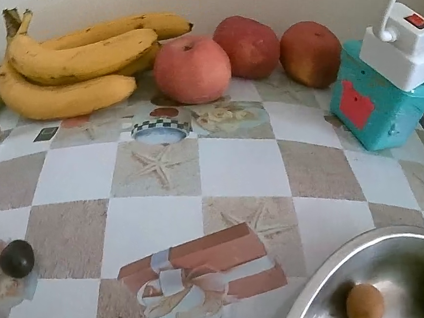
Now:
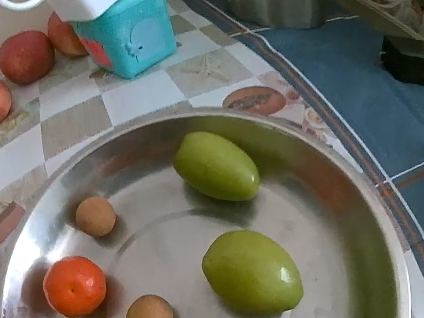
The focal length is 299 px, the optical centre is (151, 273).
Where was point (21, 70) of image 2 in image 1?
[248, 59]
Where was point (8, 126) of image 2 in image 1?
[223, 115]
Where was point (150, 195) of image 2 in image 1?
[399, 302]
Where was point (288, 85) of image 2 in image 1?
out of view
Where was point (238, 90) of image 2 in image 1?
out of view
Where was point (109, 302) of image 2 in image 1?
out of view
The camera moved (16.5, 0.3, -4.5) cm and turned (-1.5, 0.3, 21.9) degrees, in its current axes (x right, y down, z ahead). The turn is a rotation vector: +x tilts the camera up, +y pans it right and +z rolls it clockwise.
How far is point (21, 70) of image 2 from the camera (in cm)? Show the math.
Match in image 1: (248, 59)
Lens distortion: too large to triangulate
Depth ≈ 27.4 cm
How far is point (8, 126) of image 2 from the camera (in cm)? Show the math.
Match in image 1: (223, 115)
Lens distortion: too large to triangulate
Depth ≈ 28.0 cm
